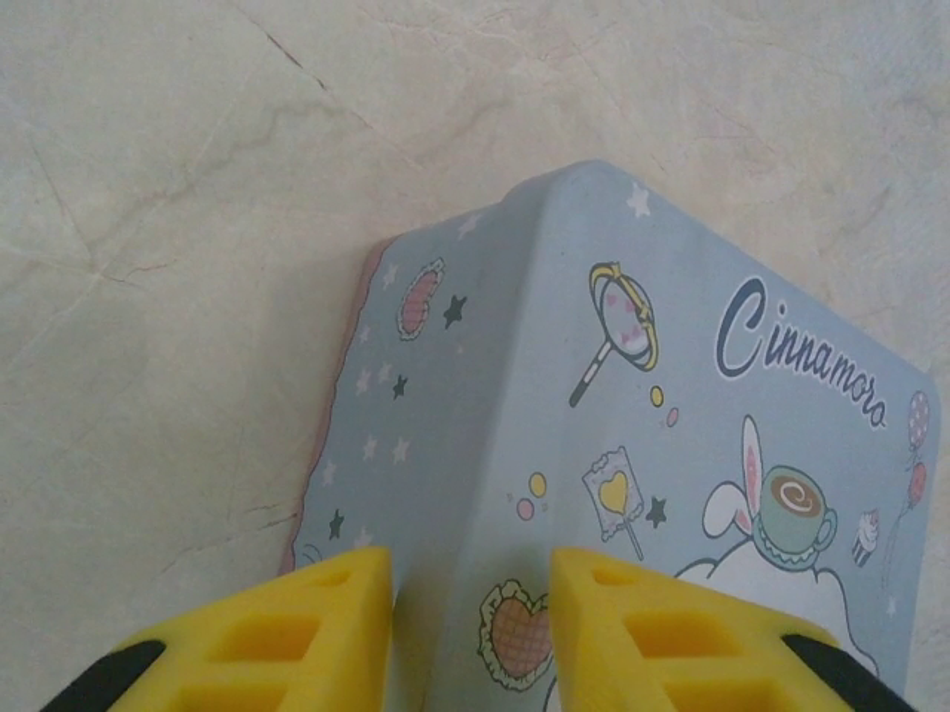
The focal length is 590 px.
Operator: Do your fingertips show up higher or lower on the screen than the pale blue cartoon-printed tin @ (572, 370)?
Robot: Lower
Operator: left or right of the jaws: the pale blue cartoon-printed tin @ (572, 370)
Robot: right
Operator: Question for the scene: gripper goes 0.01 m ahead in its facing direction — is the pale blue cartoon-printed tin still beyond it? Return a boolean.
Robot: True
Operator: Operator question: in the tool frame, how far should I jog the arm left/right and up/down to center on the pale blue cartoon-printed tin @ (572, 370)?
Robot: 0.018 m to the right, 0.026 m up
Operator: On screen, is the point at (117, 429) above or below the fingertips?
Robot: Above
